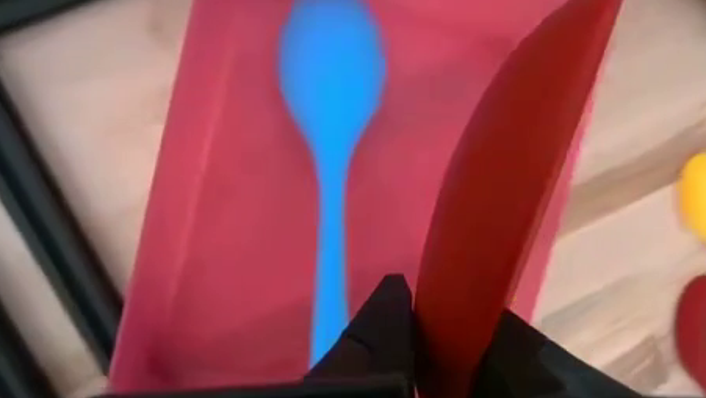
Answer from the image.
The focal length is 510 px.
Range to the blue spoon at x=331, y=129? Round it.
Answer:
26 cm
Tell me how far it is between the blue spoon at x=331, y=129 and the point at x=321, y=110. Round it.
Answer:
1 cm
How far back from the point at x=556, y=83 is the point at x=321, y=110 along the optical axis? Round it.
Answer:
19 cm
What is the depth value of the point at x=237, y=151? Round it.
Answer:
27 cm
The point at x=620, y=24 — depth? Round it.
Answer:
30 cm
